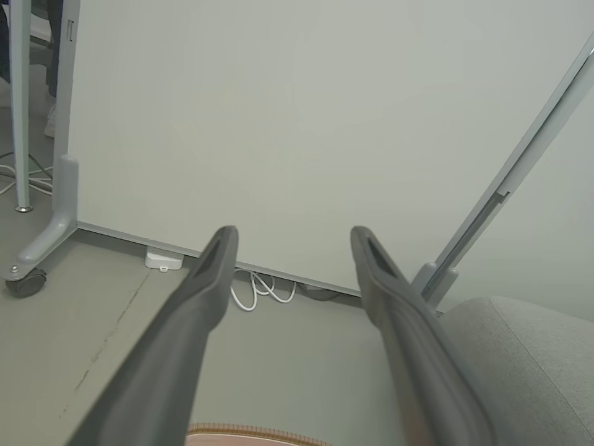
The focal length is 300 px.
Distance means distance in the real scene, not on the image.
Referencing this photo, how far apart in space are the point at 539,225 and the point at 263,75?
2.772 feet

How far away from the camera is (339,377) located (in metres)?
0.731

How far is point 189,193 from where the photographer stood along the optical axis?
28.54 inches

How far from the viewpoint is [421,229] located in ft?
2.672

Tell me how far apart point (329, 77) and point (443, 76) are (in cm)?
24.3

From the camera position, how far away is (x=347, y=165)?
0.709 meters

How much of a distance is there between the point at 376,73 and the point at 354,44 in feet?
0.238

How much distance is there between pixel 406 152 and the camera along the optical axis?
700 mm

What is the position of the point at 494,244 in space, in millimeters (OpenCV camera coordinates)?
(572, 64, 856)

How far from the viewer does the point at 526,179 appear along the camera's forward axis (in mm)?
750

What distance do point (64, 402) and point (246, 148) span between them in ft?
1.851

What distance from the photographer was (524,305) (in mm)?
606

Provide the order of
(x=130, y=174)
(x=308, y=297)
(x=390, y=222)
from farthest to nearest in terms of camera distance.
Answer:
(x=308, y=297)
(x=390, y=222)
(x=130, y=174)

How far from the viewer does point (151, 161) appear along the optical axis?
2.234 ft

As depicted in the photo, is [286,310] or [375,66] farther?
[286,310]

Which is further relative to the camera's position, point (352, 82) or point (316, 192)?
point (316, 192)

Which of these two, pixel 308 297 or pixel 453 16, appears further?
pixel 308 297

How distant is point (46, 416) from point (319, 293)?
2.205ft

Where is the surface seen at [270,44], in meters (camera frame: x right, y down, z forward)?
(-0.052, -0.346, 0.575)

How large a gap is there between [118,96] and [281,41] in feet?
1.139

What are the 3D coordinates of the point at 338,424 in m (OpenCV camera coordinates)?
(0.088, 0.420, 0.635)

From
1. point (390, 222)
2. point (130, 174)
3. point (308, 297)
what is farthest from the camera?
point (308, 297)

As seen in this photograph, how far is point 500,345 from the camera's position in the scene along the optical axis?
519 millimetres
